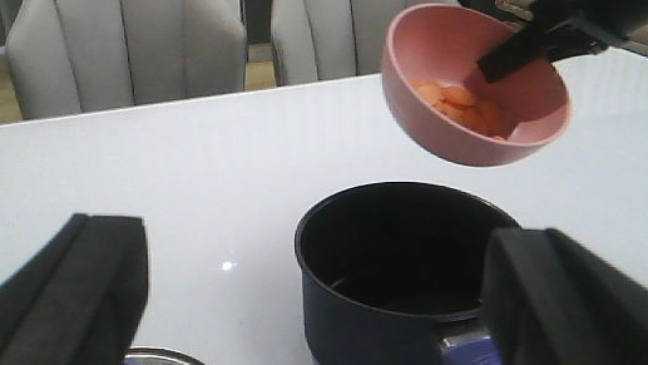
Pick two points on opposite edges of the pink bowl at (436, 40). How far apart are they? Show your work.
True size ≈ 12.9 cm
Opposite edges: (391, 21), (536, 149)
Size in the image = √((536 - 391)² + (149 - 21)²) = 193 px
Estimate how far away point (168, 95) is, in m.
1.41
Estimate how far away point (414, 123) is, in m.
0.39
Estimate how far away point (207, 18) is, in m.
1.34
